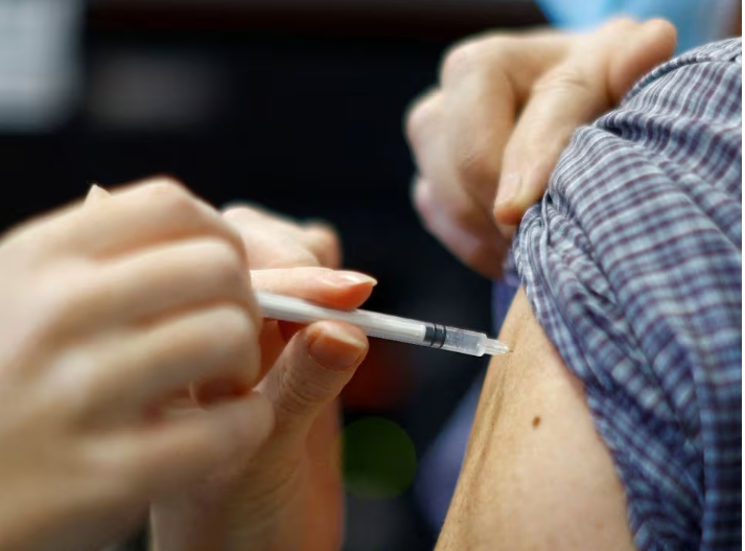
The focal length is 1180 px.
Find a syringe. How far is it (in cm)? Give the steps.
Pixel: (383, 325)
Edge pixels: (258, 300), (509, 350)
Size in pixels = sqrt((509 - 258)^2 + (350 - 300)^2) = 256 px
Actual size: about 7.8 cm
Depth = focal length * actual size / size in pixels = 1180 * 7.8 / 256 = 36.0 cm
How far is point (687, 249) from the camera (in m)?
0.321
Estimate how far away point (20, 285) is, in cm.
30.7
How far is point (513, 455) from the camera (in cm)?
34.5
